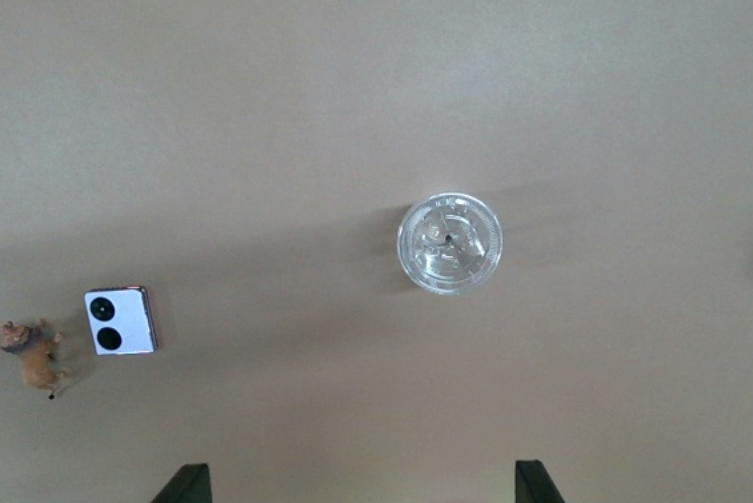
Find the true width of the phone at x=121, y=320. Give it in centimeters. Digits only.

7.9

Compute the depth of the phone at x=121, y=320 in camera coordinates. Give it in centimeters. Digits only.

64.1

